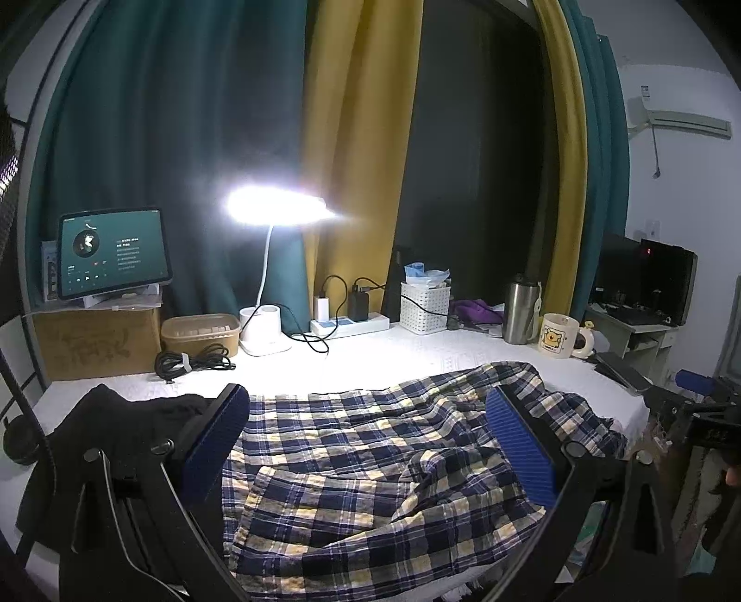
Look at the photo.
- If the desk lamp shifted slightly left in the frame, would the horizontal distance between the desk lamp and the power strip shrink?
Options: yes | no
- no
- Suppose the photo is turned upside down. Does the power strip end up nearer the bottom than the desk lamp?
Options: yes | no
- no
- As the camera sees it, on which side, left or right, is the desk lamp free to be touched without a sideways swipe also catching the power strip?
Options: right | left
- left
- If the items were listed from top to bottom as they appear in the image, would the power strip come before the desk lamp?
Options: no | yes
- no
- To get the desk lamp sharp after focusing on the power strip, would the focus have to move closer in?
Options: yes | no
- yes
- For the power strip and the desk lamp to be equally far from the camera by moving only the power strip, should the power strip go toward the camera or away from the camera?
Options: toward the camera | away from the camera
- toward the camera
